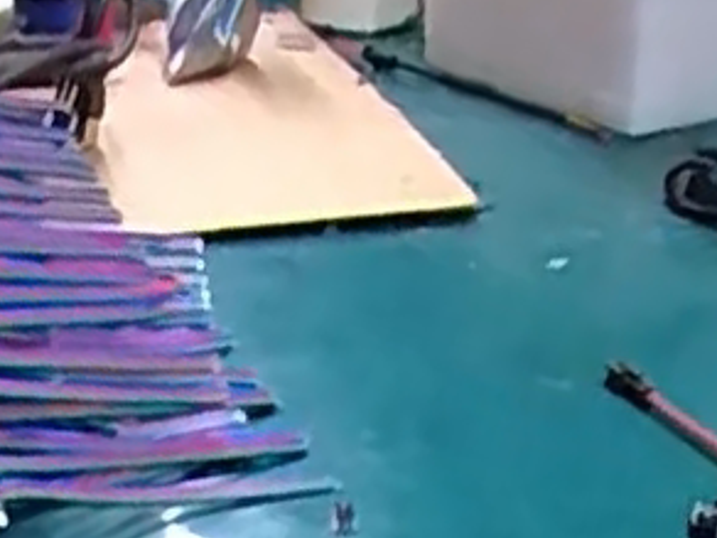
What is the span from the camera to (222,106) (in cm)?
73.4

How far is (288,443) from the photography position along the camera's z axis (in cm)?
43.9

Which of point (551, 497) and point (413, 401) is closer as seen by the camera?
point (551, 497)

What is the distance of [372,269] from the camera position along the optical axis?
568mm

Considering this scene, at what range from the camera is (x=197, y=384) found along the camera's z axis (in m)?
0.46

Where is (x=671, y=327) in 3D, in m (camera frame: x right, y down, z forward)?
(0.114, 0.022, 0.554)

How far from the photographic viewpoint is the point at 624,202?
2.055ft

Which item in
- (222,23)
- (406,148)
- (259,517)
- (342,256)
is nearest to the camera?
(259,517)

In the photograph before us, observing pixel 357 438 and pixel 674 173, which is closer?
pixel 357 438

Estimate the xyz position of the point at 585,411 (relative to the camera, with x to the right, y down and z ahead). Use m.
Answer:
(0.070, 0.044, 0.465)

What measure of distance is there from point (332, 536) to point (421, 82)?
409mm

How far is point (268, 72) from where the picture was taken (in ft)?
2.58

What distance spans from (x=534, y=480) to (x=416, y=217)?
19.1cm

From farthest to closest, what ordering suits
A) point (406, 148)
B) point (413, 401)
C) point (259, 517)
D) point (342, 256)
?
point (406, 148) > point (342, 256) > point (413, 401) > point (259, 517)

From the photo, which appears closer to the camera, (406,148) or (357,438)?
(357,438)

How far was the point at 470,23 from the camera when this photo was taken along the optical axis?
847 mm

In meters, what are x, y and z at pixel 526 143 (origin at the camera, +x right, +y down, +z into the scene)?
(0.075, -0.056, 0.683)

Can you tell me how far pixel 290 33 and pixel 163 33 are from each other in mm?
93

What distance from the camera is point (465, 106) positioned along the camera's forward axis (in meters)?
0.73

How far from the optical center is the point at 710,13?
75.0 centimetres

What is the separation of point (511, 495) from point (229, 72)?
42.5 centimetres

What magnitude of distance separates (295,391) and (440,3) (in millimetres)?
440

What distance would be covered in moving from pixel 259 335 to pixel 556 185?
187 millimetres
